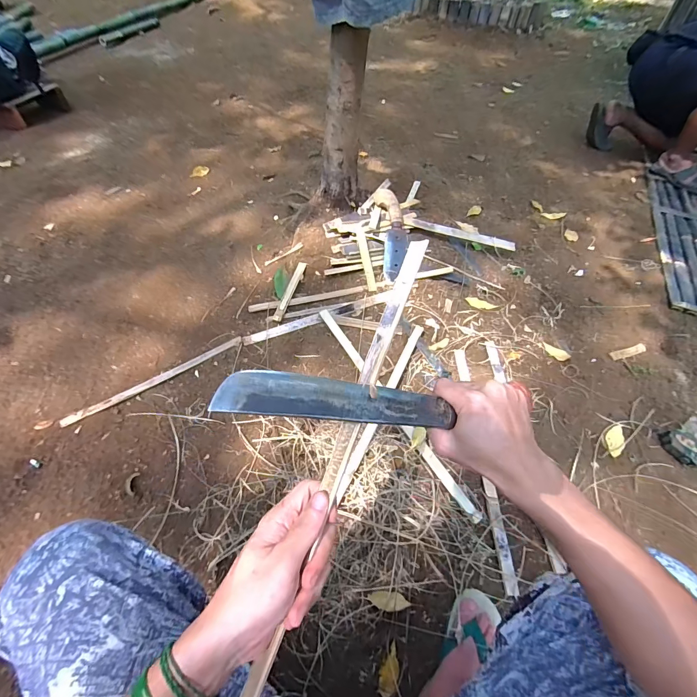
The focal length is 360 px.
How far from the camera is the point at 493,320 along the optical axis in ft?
3.771

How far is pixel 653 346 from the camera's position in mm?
1152

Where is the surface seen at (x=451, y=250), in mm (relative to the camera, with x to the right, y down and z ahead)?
(361, -344, 1272)

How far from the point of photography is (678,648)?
0.875ft

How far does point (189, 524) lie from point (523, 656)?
25.49 inches

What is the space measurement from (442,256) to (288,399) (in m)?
1.101

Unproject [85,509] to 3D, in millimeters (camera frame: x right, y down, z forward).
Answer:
(-573, 352, 787)

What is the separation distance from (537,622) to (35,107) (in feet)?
9.684

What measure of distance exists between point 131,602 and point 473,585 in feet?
2.042

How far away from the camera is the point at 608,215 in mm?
1635

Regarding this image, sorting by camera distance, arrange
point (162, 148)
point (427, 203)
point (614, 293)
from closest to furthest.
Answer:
point (614, 293) → point (427, 203) → point (162, 148)

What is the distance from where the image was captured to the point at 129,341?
3.468 ft

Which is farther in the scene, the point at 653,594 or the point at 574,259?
the point at 574,259

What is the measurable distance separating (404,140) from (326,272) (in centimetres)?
131.3

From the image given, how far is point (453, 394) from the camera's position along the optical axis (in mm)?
350

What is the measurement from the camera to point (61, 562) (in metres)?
0.364

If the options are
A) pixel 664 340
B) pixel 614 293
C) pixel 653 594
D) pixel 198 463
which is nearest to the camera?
pixel 653 594

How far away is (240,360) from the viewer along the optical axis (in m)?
0.999

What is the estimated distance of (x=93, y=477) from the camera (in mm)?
820

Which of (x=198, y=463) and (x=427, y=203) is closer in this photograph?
(x=198, y=463)

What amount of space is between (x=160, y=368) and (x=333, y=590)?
71.7 cm

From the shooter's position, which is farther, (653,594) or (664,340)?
(664,340)

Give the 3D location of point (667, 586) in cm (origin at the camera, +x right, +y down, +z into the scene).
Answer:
(25.8, 19.3, 29.2)
